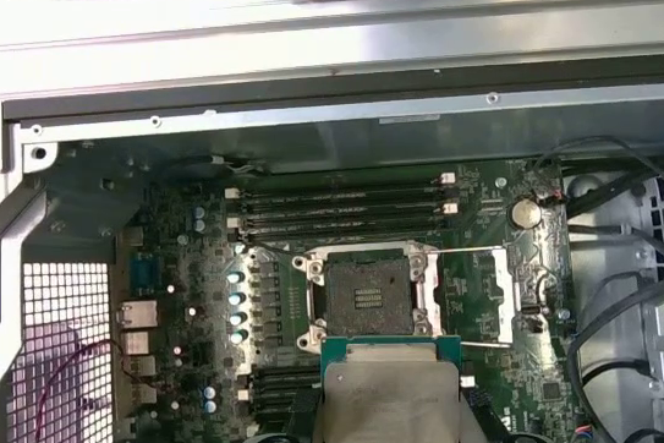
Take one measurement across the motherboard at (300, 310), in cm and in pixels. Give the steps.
Physical size ≈ 29.9 cm
Edge pixels: (124, 317), (570, 301)
Size in pixels = √((570 − 124)² + (317 − 301)²) = 446 px
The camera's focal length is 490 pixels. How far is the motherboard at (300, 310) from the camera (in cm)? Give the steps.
Depth = focal length × physical size ÷ size in pixels = 490 × 29.9 ÷ 446 = 32.8 cm
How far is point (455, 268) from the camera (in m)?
0.339
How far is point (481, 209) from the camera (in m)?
0.342
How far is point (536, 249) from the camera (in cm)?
33.9
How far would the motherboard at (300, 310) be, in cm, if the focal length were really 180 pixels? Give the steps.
Depth = focal length × physical size ÷ size in pixels = 180 × 29.9 ÷ 446 = 12.1 cm
